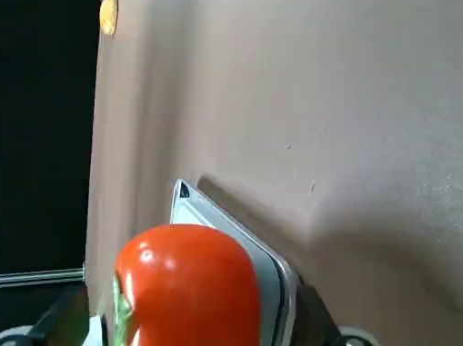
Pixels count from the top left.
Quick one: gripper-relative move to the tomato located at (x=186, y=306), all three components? It's 0.1 inches left, 0.0 inches down and 0.6 inches back.
